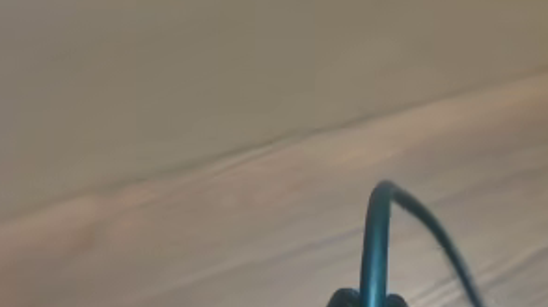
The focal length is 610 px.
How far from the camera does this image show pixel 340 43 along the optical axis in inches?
27.55

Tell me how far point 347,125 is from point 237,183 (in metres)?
0.160

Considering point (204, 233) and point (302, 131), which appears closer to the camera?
point (204, 233)

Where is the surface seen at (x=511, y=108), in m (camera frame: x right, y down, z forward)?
(0.316, -0.059, 0.767)

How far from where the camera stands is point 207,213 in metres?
0.711

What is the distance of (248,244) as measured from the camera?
0.674 meters

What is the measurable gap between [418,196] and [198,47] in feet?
0.967

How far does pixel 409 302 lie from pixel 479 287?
7.4 centimetres

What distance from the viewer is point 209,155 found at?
76.7cm

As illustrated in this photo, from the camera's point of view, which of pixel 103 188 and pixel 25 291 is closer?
pixel 25 291

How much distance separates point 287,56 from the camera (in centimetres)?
69.4

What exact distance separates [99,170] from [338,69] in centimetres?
29.9

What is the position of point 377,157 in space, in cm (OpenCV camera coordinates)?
(12.8, 0.4, 73.7)

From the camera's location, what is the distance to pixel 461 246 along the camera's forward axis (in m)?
0.633

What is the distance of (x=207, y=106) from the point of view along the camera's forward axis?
28.15 inches

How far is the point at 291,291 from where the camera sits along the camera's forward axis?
627 mm

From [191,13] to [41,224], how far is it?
0.298 meters

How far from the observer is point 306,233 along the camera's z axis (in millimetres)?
673

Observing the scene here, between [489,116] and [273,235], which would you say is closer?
[273,235]

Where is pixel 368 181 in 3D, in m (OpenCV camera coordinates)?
(0.112, 0.033, 0.712)

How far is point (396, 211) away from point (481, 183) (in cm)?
10.9
